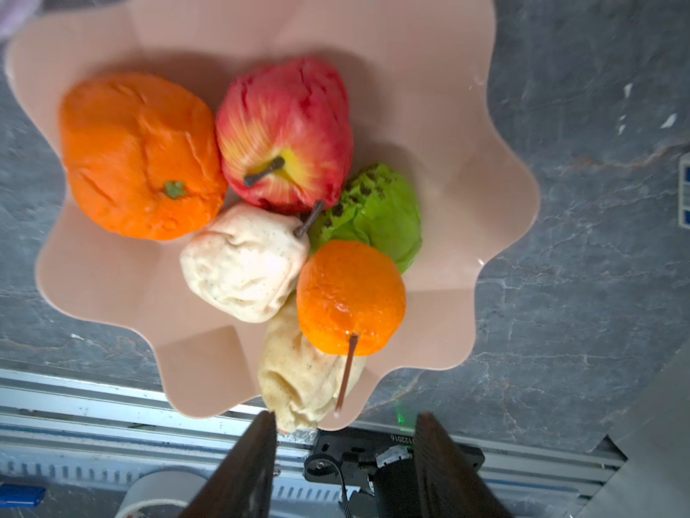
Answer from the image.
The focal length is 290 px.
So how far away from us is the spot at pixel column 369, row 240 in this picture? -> 15.3 centimetres or so.
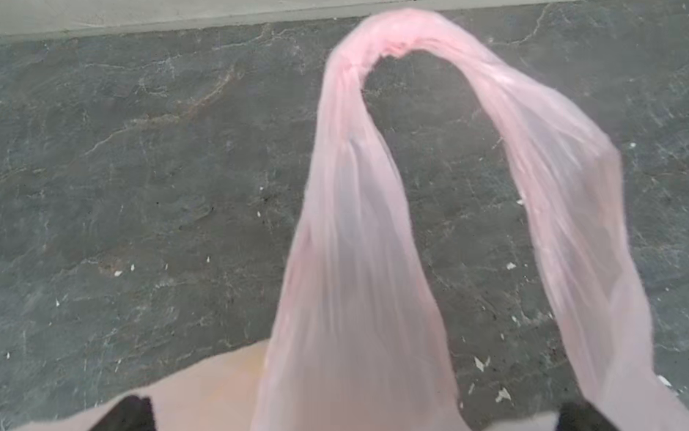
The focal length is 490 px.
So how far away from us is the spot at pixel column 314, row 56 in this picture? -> 51.3 centimetres or so.
